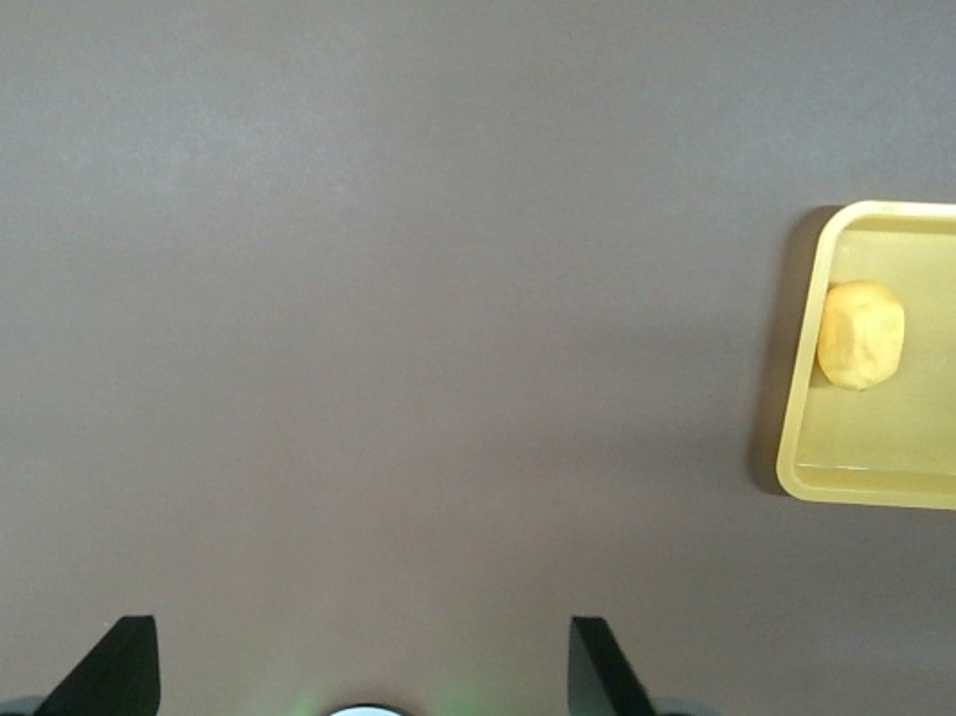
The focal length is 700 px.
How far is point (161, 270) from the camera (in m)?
0.641
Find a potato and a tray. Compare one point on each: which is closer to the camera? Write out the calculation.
Potato: at (859, 335), depth ≈ 56.9 cm
Tray: at (870, 479), depth ≈ 63.5 cm
Compare the depths: 56.9 < 63.5
Closer to the camera: potato
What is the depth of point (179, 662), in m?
0.737
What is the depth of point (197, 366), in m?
0.659
